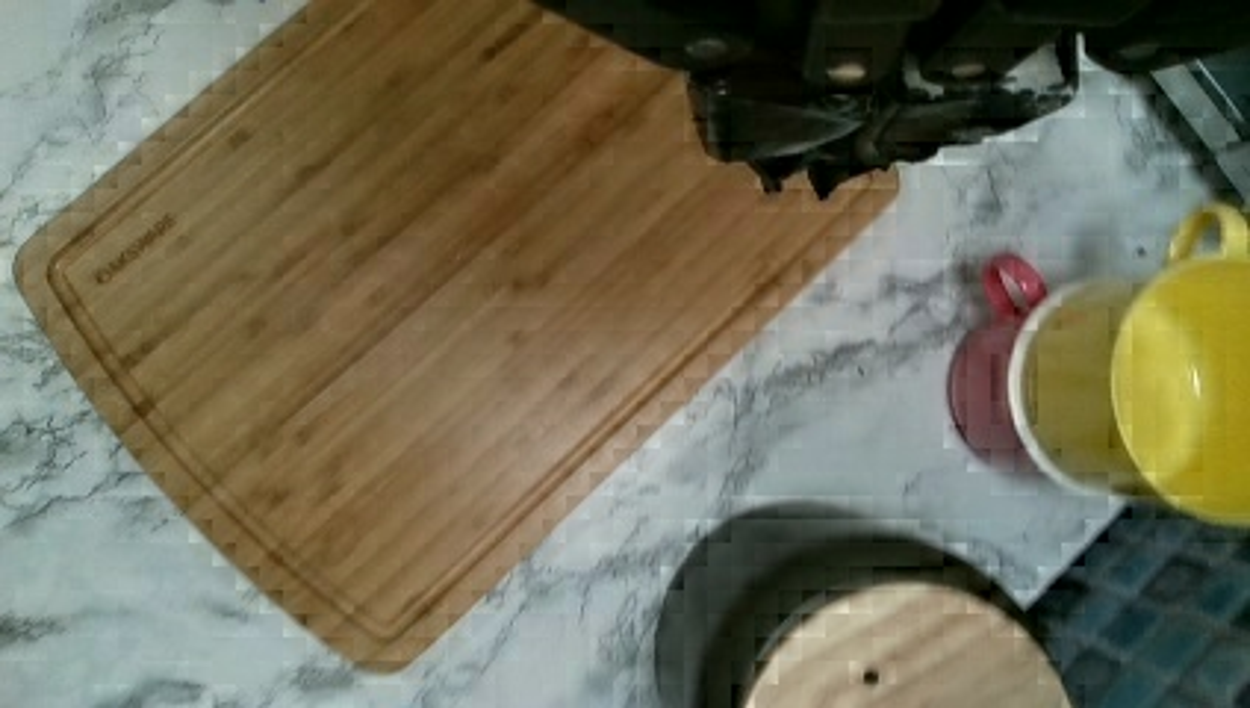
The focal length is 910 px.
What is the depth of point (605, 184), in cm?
50.3
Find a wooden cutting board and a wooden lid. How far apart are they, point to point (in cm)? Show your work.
Wooden cutting board: at (423, 266), depth ≈ 49.1 cm
Wooden lid: at (909, 644), depth ≈ 36.4 cm
Gap across the image ≈ 27.6 cm
Depth gap = 49.1 - 36.4 = 12.7 cm
Distance = sqrt(gap across the image^2 + depth gap^2) = sqrt(27.6^2 + 12.7^2) = 30.4 cm
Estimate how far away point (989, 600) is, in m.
0.375
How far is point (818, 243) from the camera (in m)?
0.519
